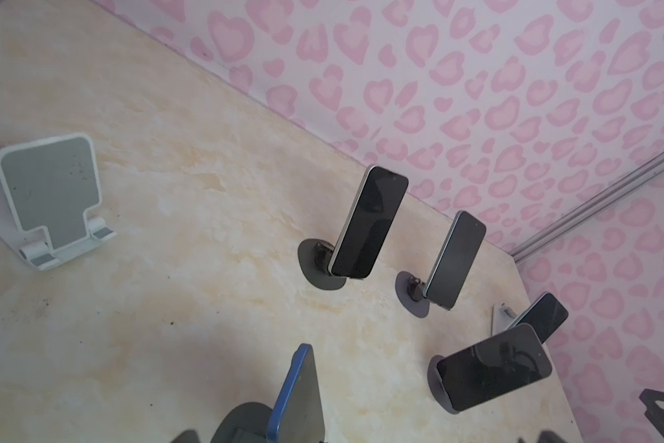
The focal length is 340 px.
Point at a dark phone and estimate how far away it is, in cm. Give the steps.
Location: (504, 362)
Endpoints: (444, 390), (541, 346)
Apparent size = sqrt((541 - 444)**2 + (390 - 346)**2) = 107 px
Physical size ~ 14.6 cm
Depth = focal length * physical size / apparent size = 340 * 14.6 / 107 = 46.4 cm
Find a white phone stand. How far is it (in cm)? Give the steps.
Location: (30, 186)
Endpoints: (14, 144), (46, 269)
Apparent size = sqrt((46 - 14)**2 + (269 - 144)**2) = 129 px
Physical size ~ 10.0 cm
Depth = focal length * physical size / apparent size = 340 * 10.0 / 129 = 26.4 cm
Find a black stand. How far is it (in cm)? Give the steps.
Location: (314, 252)
Endpoints: (309, 239), (330, 290)
Apparent size = sqrt((330 - 309)**2 + (290 - 239)**2) = 55 px
Physical size ~ 8.1 cm
Depth = focal length * physical size / apparent size = 340 * 8.1 / 55 = 50.1 cm
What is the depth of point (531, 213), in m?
0.939
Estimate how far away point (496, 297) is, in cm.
82.1
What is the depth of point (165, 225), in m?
0.388
